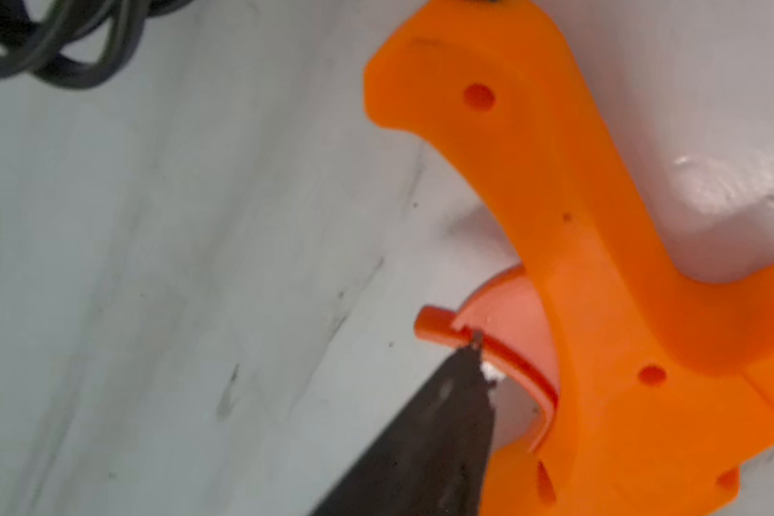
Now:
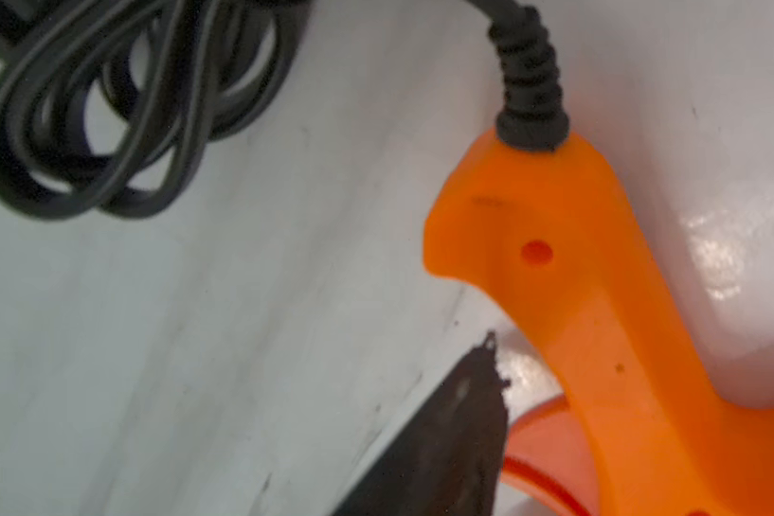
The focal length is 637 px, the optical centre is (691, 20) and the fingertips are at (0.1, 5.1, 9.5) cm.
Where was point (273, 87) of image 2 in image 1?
out of view
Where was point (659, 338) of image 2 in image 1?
[607, 188]
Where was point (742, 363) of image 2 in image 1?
[698, 237]
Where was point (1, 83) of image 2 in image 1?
out of view
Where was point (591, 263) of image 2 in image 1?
[535, 110]
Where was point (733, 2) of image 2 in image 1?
out of view
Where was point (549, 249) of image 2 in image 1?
[491, 93]
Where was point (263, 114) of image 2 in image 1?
out of view
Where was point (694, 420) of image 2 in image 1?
[645, 275]
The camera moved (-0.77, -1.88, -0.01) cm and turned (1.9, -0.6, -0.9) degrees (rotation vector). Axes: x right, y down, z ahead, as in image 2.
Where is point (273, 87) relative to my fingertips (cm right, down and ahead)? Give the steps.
Match in image 1: out of view, so can't triangulate
Depth ~ 11.1 cm
Right of the camera = (x - centre x) * depth / focal length = (273 - 691) * 11.1 / 637 = -7.3 cm
Down from the camera = (y - centre y) * depth / focal length = (87 - 20) * 11.1 / 637 = 1.2 cm
From the fingertips = (right, down, depth) - fingertips = (-7.3, 1.2, 11.1) - (0.1, 5.1, 9.5) = (-7.4, -3.9, 1.6) cm
Would closing now pinch that exact spot? no
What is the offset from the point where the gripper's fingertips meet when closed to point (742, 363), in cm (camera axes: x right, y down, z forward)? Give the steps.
Match in image 1: (698, 237)
Lens distortion: small
With the camera's turn undone = (698, 237) rotated by (-1.9, 0.6, 0.9) degrees = (701, 261)
Shift in y = 261 - 363 = -102 px
Pixels from centre = 261 - 20 = 241 px
Depth = (focal length * move down - pixels from centre * move ahead) / shift = (637 * (-1.88) - 241 * (-0.01)) / (-102) = (-1197.56 - (-2.41)) / (-102) = -1195.15 / (-102) = 11.7 cm
Right of the camera ~ 0.9 cm
Down from the camera ~ 5.8 cm
From the fingertips = (right, down, depth) - fingertips = (0.9, 5.8, 11.7) - (0.1, 5.1, 9.5) = (0.8, 0.7, 2.2) cm
Would closing now pinch that exact spot? no
